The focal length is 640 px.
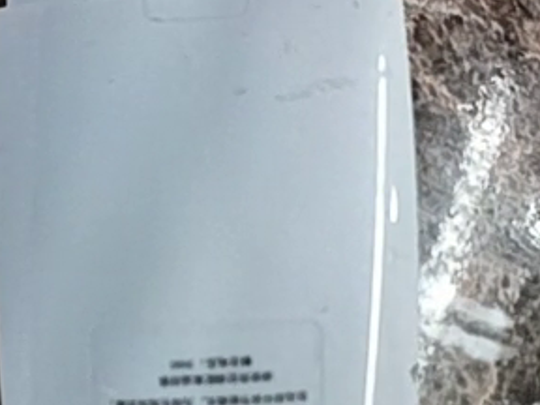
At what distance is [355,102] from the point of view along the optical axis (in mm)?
80

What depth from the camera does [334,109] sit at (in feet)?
0.262

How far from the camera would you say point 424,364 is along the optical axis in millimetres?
99

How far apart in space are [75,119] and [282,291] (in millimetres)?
32

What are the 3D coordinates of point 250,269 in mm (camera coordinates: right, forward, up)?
(-2, 77, -8)

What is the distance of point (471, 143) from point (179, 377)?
6.1 cm

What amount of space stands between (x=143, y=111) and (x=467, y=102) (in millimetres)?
56

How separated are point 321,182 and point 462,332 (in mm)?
41

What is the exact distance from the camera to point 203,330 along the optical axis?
0.075 meters

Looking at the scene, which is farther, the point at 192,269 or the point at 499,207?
the point at 499,207

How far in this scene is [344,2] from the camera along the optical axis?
8.1cm

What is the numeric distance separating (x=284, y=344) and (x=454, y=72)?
55 mm

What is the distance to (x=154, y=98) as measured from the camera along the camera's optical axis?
0.076m

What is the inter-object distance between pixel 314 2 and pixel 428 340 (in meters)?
0.055

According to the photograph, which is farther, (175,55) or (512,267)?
(512,267)

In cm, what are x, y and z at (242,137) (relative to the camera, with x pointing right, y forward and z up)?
(-0.3, 7.8, 0.8)

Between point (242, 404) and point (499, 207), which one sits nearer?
point (242, 404)

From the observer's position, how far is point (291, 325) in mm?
77

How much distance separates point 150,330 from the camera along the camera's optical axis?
74 millimetres

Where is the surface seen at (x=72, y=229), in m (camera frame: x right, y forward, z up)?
(-0.023, 0.074, -0.003)

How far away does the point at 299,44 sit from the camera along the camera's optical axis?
0.080 meters
